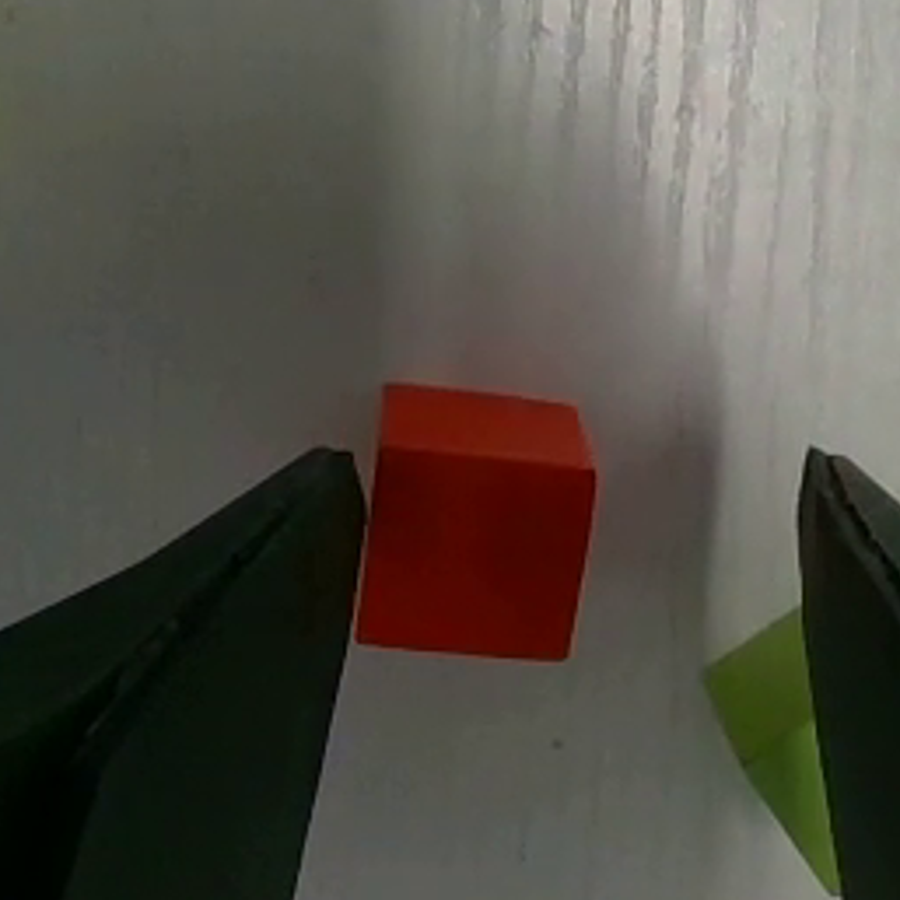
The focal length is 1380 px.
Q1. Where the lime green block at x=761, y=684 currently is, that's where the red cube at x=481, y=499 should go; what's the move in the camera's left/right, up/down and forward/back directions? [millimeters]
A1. Right 34 mm, then down 27 mm, then forward 25 mm.

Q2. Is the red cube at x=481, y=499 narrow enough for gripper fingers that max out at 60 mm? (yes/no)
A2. Yes.

